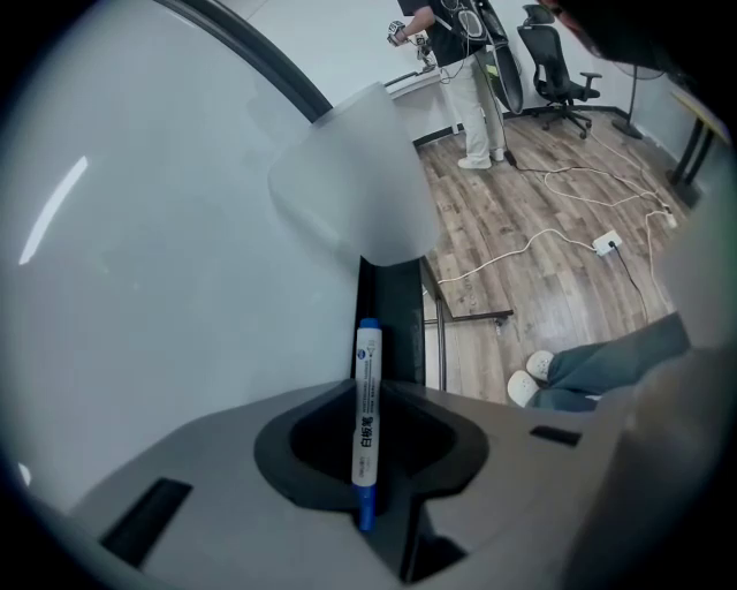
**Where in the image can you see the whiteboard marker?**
(365, 407)

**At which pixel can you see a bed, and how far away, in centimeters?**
Not in frame

